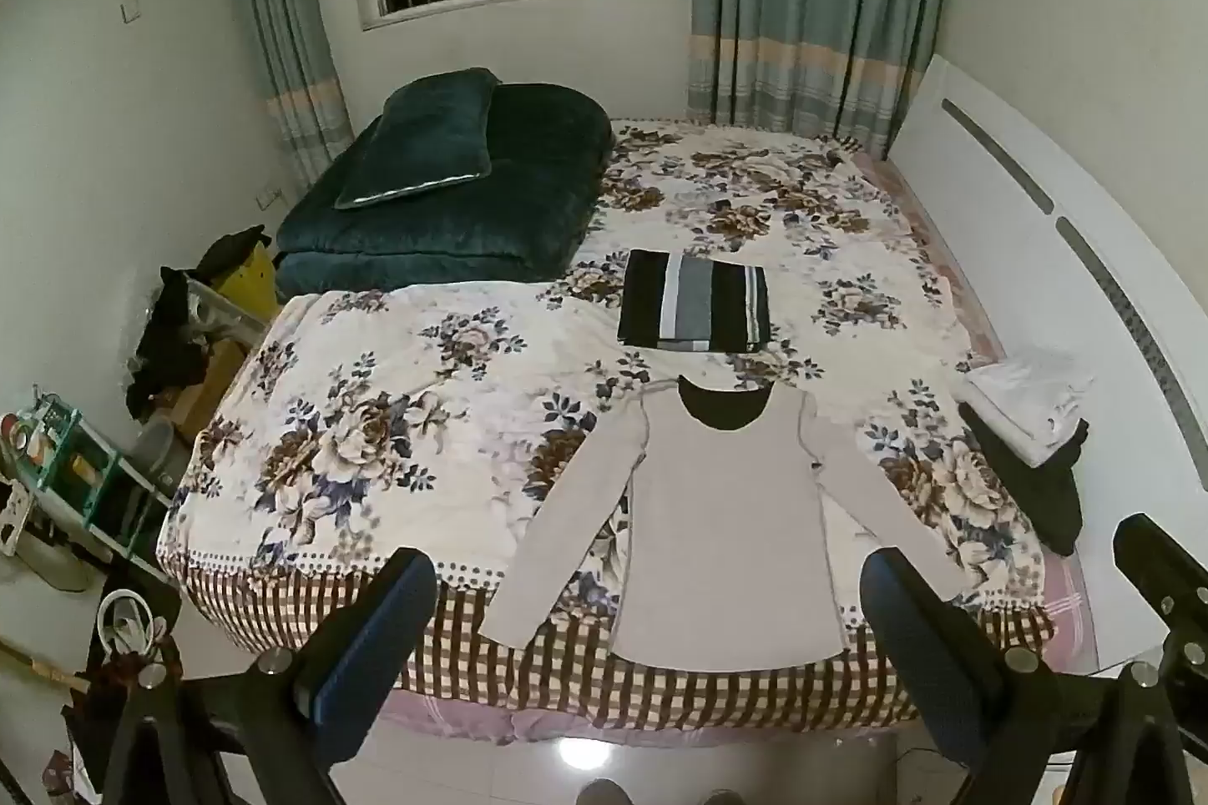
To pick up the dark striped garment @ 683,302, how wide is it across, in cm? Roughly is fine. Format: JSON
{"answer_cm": 10}
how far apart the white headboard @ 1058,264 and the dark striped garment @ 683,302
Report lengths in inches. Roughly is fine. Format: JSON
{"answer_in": 12}
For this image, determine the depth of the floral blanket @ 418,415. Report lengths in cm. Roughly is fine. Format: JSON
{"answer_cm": 34}
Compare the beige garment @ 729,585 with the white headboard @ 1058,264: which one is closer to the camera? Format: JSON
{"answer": "beige garment"}
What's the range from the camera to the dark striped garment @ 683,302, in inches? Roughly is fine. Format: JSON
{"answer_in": 14}
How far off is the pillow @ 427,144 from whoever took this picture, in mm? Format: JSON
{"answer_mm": 442}
